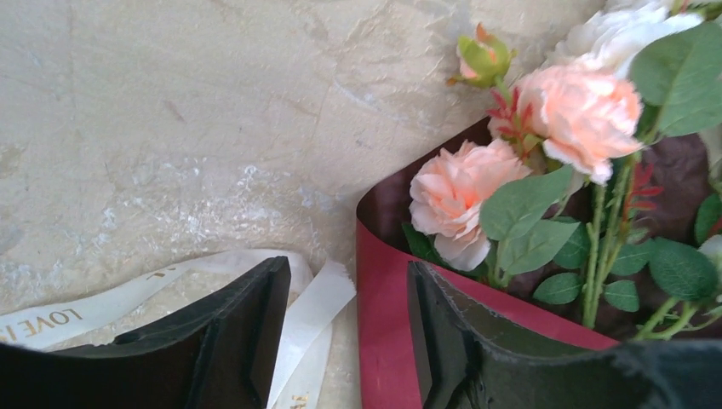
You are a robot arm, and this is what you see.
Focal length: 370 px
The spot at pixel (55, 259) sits 20.2 cm from the camera.
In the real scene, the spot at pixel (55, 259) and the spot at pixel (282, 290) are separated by 15.6 cm, point to point.
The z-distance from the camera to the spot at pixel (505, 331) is 7.6 cm.
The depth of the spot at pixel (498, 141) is 18.9 cm.
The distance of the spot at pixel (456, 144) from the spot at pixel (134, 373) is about 20.7 cm.
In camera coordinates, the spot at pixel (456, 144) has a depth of 22.6 cm.
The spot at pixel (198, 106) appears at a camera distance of 20.6 cm.
